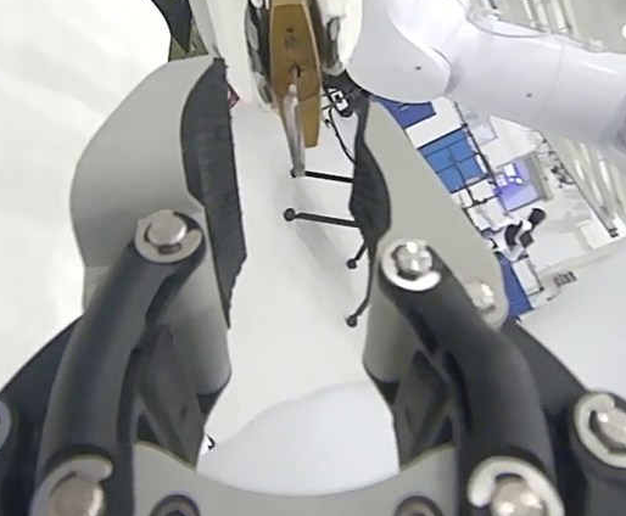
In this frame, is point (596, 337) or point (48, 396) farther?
point (596, 337)

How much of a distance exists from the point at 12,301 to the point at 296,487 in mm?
225

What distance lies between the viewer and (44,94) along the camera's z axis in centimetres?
42.2

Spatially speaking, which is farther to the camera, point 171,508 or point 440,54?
point 440,54

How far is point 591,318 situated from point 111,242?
14.67 inches

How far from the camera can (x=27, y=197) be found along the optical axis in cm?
37.6

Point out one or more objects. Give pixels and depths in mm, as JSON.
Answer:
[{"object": "lock", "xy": [291, 21], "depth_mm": 123}, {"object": "key", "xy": [295, 106], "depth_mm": 139}]

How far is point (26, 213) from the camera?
369 millimetres

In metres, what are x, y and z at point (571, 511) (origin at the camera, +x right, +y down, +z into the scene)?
(0.030, 0.029, 0.073)

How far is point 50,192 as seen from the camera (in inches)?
15.59

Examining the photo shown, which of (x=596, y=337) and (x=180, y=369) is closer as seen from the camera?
(x=180, y=369)

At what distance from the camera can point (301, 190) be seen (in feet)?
10.35

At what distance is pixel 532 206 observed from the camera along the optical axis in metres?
5.26

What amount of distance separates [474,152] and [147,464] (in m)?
5.24

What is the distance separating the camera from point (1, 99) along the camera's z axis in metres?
0.38

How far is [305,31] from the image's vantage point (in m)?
0.12

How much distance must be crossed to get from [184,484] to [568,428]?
0.154 ft

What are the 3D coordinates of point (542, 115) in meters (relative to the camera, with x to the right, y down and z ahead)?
(0.204, -0.124, 0.501)
